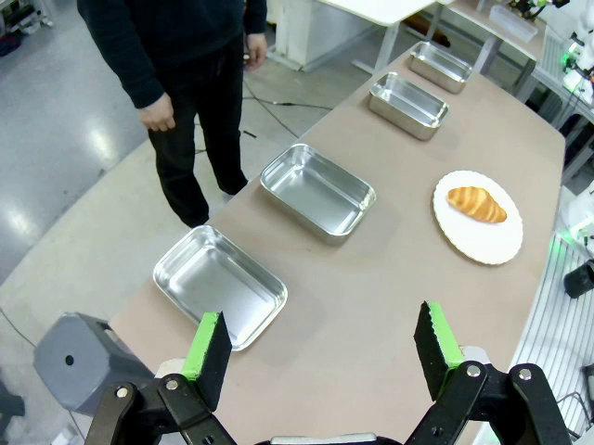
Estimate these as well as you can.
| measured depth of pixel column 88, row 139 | 179.3 centimeters |
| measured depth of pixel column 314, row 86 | 213.2 centimeters |
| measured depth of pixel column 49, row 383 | 76.6 centimeters |
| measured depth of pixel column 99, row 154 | 174.6 centimeters |
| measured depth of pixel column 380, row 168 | 67.9 centimeters |
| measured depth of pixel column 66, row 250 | 145.4 centimeters |
